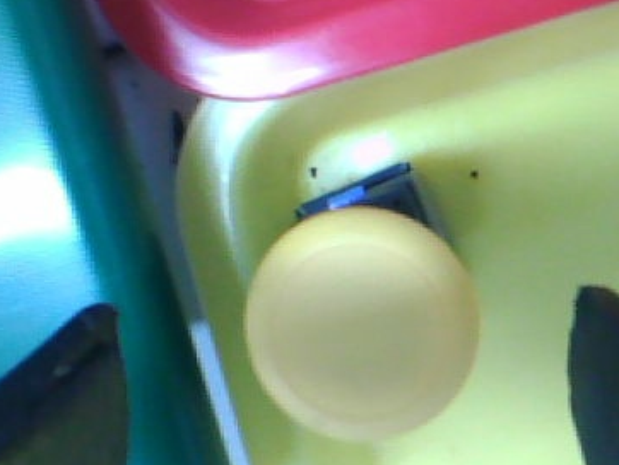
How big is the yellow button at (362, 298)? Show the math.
Actual size ≈ 3.8 cm
Edge pixels: (362, 207), (362, 440)
Apparent size = 440 - 207 = 233 px
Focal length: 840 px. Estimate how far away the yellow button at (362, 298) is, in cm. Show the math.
Distance = focal length * actual size / apparent size = 840 * 3.8 / 233 = 13.7 cm
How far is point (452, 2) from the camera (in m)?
0.176
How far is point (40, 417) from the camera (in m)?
0.085
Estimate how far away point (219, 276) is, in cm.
18.9
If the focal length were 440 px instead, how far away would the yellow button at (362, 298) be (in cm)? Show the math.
Distance = focal length * actual size / apparent size = 440 * 3.8 / 233 = 7.2 cm
